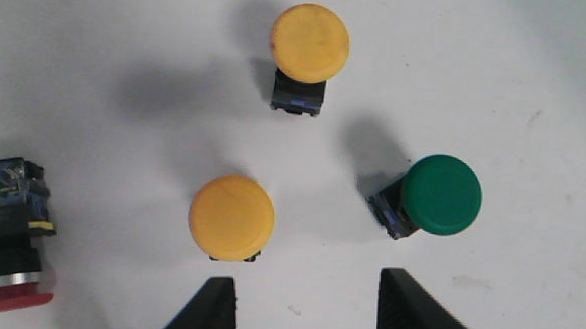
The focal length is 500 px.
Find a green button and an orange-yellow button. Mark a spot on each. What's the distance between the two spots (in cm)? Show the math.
Green button: at (441, 189), depth ≈ 24.0 cm
Orange-yellow button: at (232, 210), depth ≈ 23.1 cm
Offset in the image plane ≈ 10.0 cm
Depth offset = 24.0 − 23.1 = 0.9 cm
Total distance = √(offset in the image plane² + depth offset²) = √(10.0² + 0.9²) = 10.0 cm
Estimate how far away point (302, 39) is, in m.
0.242
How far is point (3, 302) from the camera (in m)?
0.255
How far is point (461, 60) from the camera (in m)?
0.330
